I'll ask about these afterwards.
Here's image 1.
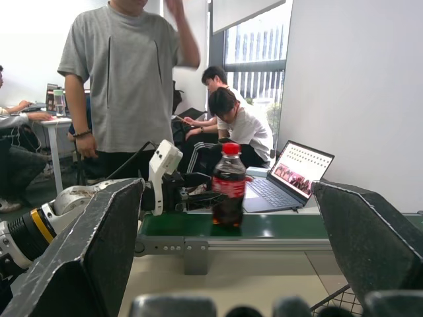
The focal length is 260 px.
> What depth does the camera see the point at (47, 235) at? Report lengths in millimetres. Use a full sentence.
In camera coordinates, the point at (47, 235) has a depth of 323 millimeters.
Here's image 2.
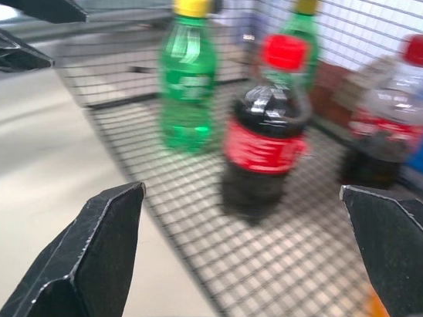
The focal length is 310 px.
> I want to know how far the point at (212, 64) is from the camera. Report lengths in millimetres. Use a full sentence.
From the viewpoint of this photo, the point at (212, 64) is 302 millimeters away.
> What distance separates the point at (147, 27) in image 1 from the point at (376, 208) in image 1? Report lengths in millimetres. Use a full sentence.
A string stretched from the point at (147, 27) in image 1 to the point at (376, 208) in image 1 would measure 1097 millimeters.
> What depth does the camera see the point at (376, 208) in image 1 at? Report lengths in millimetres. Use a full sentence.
The point at (376, 208) in image 1 has a depth from the camera of 71 millimeters.
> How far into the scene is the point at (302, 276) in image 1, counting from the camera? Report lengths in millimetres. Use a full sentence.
The point at (302, 276) in image 1 lies at roughly 441 millimeters from the camera.
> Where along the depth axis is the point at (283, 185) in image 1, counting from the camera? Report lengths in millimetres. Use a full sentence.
The estimated depth of the point at (283, 185) in image 1 from the camera is 1171 millimeters.
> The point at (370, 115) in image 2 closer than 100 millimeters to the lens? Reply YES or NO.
NO
